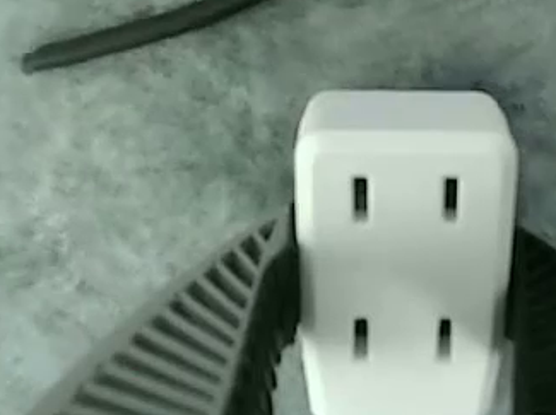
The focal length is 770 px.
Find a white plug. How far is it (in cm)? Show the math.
Pixel: (406, 175)
Endpoints: (301, 266), (508, 266)
Span in the image = 508 - 301 = 207 px
Physical span ~ 2.9 cm
Distance = focal length * physical span / span in the image = 770 * 2.9 / 207 = 10.8 cm
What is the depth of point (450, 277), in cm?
10.7
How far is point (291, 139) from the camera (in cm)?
12.8
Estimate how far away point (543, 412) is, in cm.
8.4
